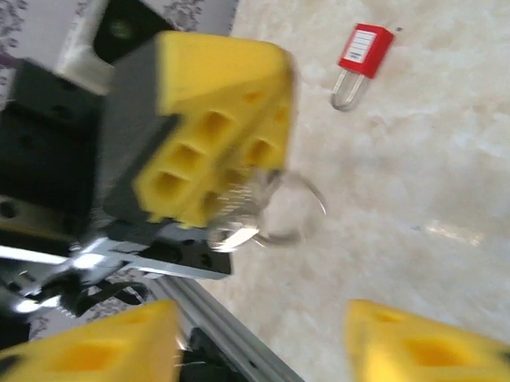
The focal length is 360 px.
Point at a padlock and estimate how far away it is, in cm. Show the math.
Pixel: (367, 46)
Opposite edges: (336, 109), (377, 26)
Apparent span = sqrt((377 - 336)**2 + (109 - 26)**2) = 93 px
True span ~ 9.0 cm
Distance = focal length * true span / apparent span = 360 * 9.0 / 93 = 34.8 cm
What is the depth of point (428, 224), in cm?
28.0
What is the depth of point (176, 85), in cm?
9.7
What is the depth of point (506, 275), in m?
0.231
